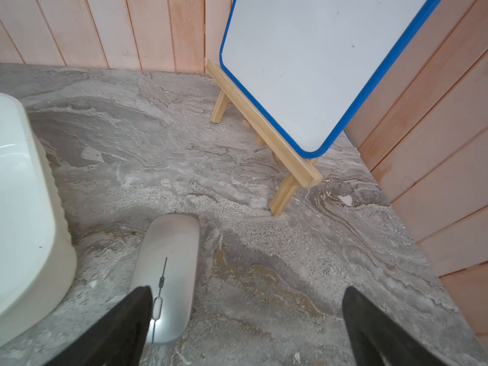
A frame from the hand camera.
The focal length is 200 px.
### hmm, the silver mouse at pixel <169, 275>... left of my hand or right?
left

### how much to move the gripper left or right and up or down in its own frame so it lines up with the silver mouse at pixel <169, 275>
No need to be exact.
0.08 m to the left, 0.08 m down

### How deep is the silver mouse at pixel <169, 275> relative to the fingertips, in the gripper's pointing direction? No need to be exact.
0.08 m

